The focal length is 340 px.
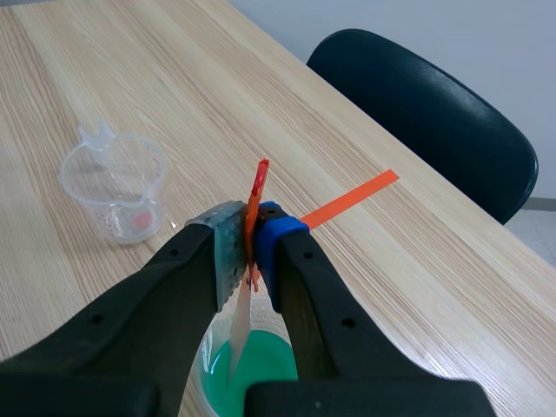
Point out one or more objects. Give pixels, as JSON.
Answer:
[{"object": "small red clip", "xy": [258, 186]}]

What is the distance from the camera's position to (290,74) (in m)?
0.608

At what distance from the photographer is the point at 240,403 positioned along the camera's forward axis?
0.280 meters

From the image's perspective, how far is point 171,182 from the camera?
0.425 metres

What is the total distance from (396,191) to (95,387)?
1.534 feet

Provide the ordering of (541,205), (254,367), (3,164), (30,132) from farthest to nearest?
(541,205) → (30,132) → (3,164) → (254,367)

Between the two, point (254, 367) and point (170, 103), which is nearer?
point (254, 367)

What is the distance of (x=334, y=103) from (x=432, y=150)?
17.8 cm

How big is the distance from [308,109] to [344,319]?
20.48 inches

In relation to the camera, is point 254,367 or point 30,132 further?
point 30,132

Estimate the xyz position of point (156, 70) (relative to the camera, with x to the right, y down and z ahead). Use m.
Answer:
(-0.208, -0.224, 0.556)

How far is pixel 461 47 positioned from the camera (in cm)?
90.4

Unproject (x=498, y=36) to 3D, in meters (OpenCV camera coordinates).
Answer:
(0.567, -0.450, 0.883)

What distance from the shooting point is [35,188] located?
1.280 ft

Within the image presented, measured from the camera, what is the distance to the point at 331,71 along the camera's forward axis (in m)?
0.622

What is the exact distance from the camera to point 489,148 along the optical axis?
49.4 cm

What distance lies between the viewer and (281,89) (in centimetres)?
57.6

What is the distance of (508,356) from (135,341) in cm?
41.2
